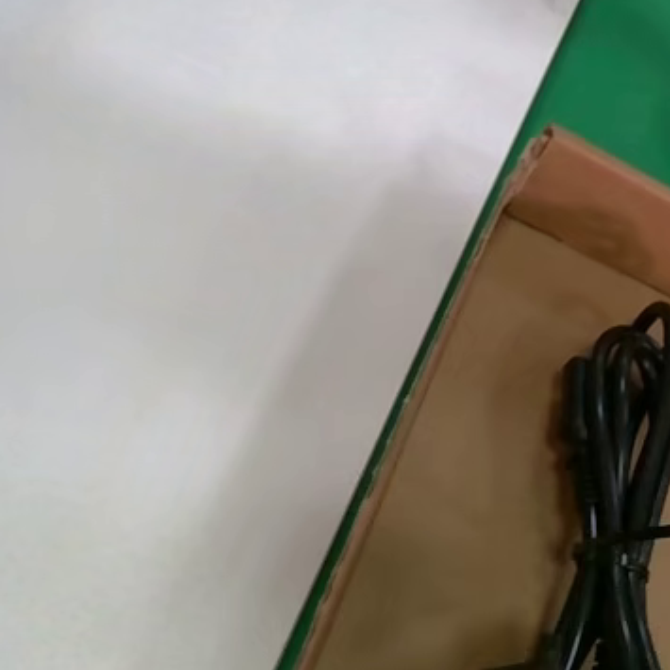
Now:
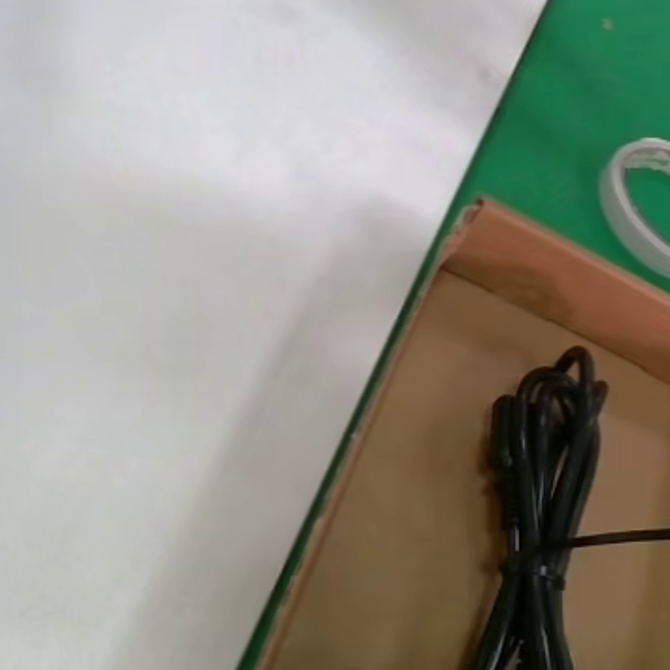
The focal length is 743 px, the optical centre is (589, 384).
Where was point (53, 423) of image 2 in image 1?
[68, 385]
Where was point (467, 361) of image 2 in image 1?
[533, 318]
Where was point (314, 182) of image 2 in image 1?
[360, 115]
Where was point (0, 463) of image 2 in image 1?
[8, 430]
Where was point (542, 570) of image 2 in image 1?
[623, 560]
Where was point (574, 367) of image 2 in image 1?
[656, 325]
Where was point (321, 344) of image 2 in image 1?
[370, 298]
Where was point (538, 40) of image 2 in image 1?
out of view
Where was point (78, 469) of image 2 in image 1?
[96, 437]
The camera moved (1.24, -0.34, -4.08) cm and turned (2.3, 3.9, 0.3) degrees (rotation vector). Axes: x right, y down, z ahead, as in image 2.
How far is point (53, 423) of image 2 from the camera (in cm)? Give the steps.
In image 1: (68, 385)
Lens distortion: too large to triangulate
Depth ≈ 23.9 cm
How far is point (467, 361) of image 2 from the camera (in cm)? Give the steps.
In image 1: (533, 318)
Lens distortion: small
With the camera's turn undone = (533, 318) rotated by (-2.3, -3.9, -0.3) degrees = (482, 348)
Parallax in x = 482 − 467 = 15 px
Pixels from centre = 482 − 589 = -107 px
Depth = (focal length × move right − pixels from centre × move ahead) / parallax = (743 × 1.24 − (-107) × (-4.08)) / 15 = (921.32 − 436.56) / 15 = 484.76 / 15 = 32.3 cm
